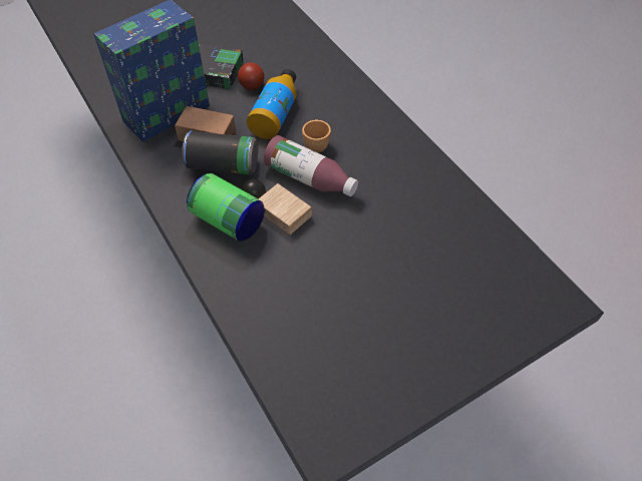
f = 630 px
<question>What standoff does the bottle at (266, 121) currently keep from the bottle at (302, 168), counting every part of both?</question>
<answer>approx. 2.7 centimeters</answer>
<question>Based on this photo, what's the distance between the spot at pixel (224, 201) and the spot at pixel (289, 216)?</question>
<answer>approx. 11.1 centimeters</answer>
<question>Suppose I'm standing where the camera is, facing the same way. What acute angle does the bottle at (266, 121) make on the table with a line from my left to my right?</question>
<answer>approx. 72°</answer>
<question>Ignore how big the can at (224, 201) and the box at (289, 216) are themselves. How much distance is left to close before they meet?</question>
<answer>approx. 0.6 centimeters</answer>
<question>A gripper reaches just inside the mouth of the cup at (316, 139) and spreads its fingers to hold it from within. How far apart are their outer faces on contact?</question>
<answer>approx. 4.5 centimeters</answer>
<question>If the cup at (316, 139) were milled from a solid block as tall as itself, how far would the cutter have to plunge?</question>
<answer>approx. 3.5 centimeters</answer>
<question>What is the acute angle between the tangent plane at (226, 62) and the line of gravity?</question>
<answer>approx. 90°</answer>
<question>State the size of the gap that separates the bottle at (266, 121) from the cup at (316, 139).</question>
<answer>approx. 4.5 centimeters</answer>
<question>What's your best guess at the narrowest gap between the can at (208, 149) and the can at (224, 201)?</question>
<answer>approx. 3.3 centimeters</answer>
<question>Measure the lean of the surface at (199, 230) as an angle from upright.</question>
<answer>approx. 90°</answer>
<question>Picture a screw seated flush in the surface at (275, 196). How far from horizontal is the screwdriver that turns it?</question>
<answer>approx. 90°</answer>
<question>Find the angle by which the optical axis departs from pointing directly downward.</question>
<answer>approx. 36°</answer>
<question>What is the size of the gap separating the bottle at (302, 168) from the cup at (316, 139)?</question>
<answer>approx. 2.0 centimeters</answer>
